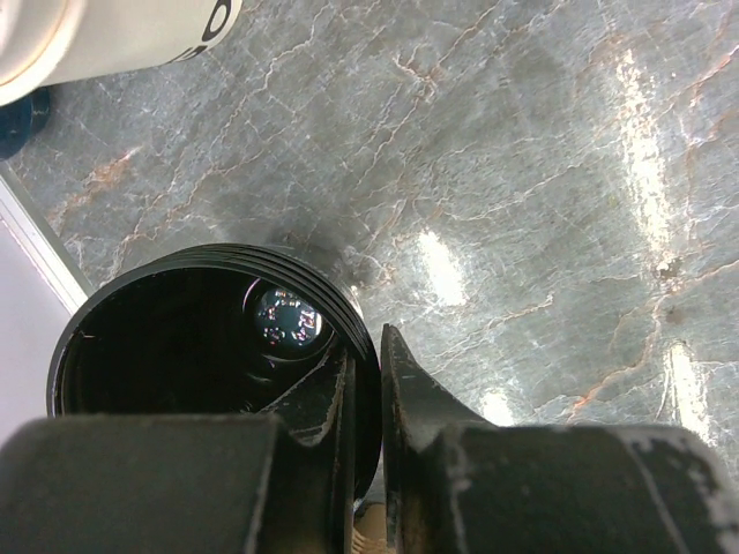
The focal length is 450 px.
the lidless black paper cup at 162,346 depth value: 15.0 cm
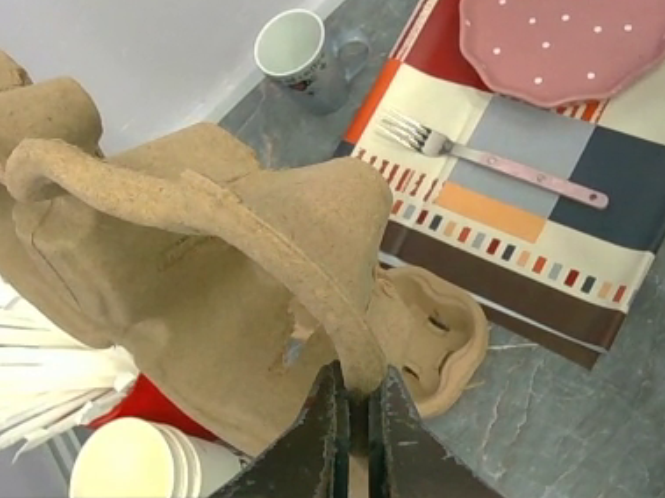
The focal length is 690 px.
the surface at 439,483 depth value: 8.2 cm
